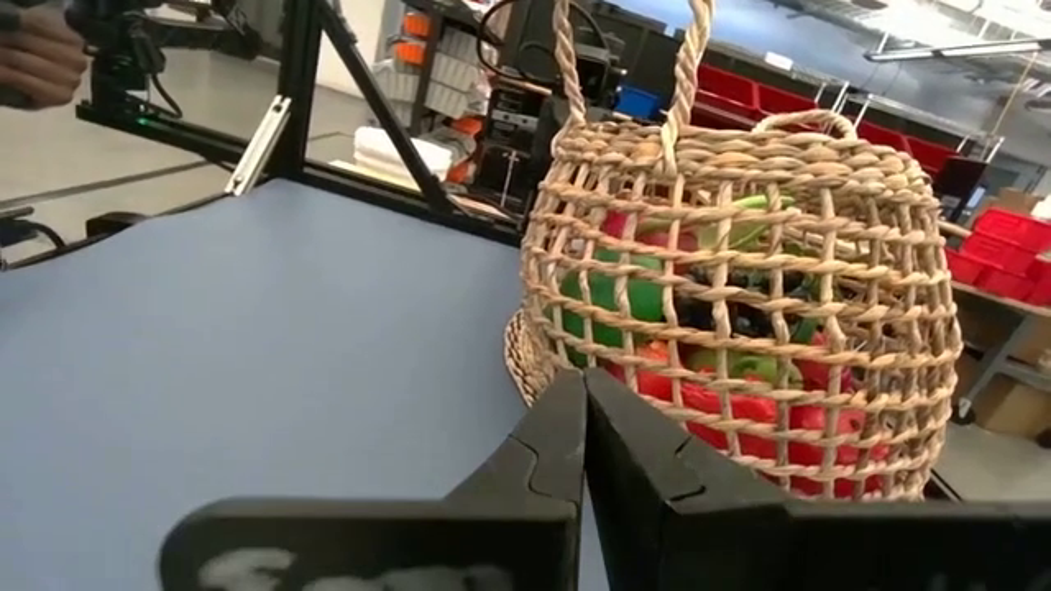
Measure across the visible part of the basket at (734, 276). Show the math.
Real size: about 24.4 cm
Opposite edges: (531, 216), (950, 277)
Apparent size = sqrt((950 - 531)^2 + (277 - 216)^2) = 423 px
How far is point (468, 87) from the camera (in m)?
2.573
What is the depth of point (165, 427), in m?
0.283
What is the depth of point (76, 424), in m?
0.268
